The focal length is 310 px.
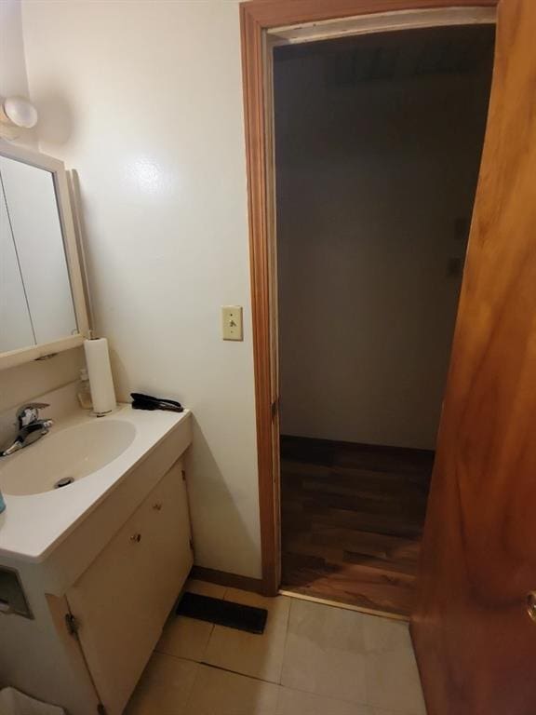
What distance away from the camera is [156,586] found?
112 cm

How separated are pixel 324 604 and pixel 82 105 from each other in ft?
6.99

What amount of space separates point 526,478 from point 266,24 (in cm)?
124

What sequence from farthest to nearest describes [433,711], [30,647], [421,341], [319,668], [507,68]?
1. [421,341]
2. [319,668]
3. [433,711]
4. [30,647]
5. [507,68]

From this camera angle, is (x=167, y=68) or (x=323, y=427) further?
(x=323, y=427)

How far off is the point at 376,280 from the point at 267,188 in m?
1.35

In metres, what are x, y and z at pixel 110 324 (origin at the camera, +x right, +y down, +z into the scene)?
(-0.62, -0.13, 1.21)

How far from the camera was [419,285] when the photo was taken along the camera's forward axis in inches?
79.6

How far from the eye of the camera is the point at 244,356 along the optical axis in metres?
1.11

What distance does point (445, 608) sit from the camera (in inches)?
35.2

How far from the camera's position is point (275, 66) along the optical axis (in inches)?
70.3

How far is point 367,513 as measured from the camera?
1.83m

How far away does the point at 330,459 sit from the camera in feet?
7.60

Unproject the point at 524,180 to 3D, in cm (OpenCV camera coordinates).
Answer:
(50, -35, 60)

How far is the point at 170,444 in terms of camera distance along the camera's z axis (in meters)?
1.10

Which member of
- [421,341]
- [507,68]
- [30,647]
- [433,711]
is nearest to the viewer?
[507,68]

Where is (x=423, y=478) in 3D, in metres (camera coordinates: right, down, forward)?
(1.05, 0.82, 2.09)

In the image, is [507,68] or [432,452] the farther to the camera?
[432,452]

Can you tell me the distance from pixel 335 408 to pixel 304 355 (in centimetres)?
48

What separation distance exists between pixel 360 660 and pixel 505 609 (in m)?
0.87

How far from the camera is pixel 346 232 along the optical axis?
2.05 metres

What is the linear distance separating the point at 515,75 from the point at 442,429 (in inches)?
34.7

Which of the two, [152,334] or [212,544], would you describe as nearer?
[152,334]
